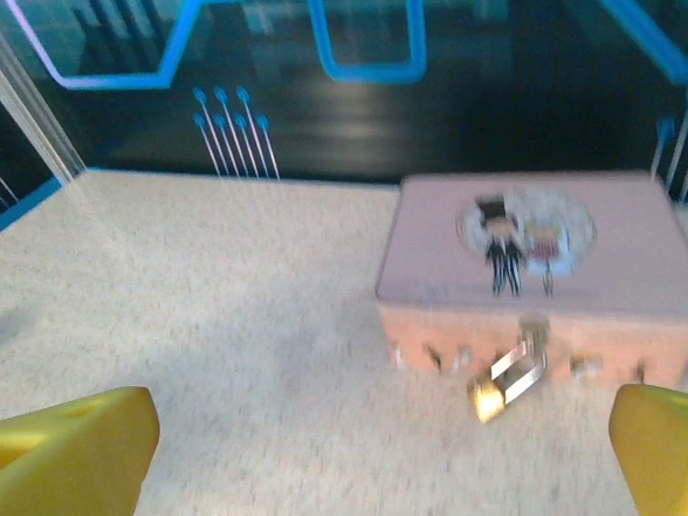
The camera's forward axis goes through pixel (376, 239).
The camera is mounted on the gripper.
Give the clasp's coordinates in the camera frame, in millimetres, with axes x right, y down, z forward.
[120, 82, 349]

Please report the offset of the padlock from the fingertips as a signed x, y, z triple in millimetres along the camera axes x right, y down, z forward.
[85, 87, 262]

